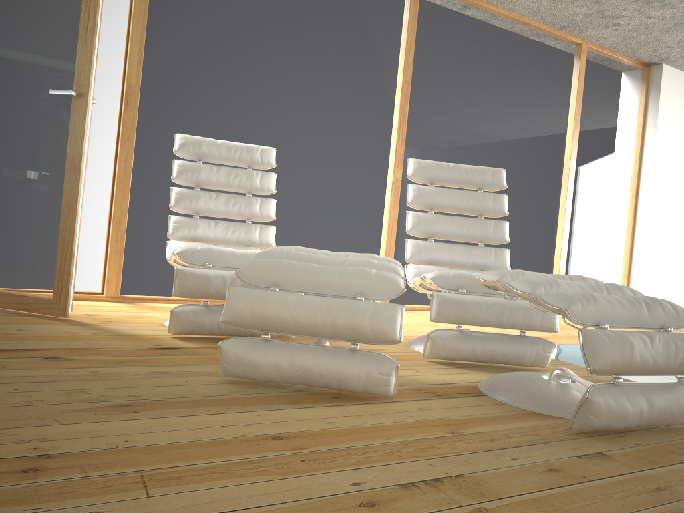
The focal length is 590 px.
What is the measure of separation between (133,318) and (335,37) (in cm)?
231

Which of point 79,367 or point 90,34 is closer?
point 79,367

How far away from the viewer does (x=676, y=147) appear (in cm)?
583

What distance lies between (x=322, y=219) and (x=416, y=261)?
3.67 ft

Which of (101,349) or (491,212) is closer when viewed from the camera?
(101,349)

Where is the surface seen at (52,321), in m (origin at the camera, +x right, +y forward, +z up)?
(-1.27, 2.59, -0.36)

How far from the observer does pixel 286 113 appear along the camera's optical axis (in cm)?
387

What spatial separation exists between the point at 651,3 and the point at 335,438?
14.3ft

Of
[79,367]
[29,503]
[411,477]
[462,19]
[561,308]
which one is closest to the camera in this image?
[29,503]

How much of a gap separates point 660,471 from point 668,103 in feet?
17.2

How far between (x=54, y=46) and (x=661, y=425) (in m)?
2.83

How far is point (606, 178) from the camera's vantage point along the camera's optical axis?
5.54m

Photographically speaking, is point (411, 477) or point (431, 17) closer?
point (411, 477)

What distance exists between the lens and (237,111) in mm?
3698

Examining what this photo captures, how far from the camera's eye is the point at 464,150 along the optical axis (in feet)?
15.3

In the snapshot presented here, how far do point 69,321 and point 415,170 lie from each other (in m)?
1.88

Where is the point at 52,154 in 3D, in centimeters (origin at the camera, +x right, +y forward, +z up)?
(-131, 268, 38)

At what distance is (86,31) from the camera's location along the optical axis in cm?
263

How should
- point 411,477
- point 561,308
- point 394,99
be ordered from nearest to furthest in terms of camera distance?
point 411,477 < point 561,308 < point 394,99

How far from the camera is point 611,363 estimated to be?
1646 millimetres

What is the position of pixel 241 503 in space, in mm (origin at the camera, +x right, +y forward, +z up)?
(-179, 1052, -471)

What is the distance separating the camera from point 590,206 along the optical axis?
5.44 meters

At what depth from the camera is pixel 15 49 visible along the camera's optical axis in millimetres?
2744
